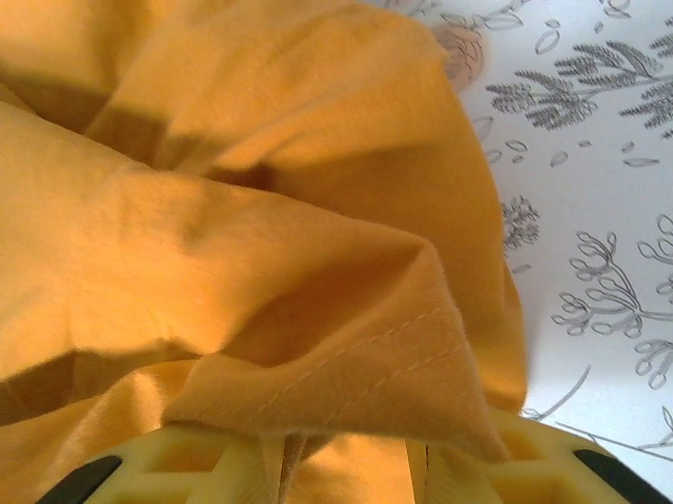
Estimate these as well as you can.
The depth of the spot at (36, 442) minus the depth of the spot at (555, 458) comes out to 5.2 centimetres.
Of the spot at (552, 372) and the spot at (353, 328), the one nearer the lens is the spot at (353, 328).
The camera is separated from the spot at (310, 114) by 10.6 centimetres.
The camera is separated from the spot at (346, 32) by 12.0 centimetres.
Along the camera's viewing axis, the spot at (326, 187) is 11.0 centimetres out.
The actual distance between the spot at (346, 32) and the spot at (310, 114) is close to 3.4 centimetres.
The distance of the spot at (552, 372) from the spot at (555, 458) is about 8.5 centimetres.
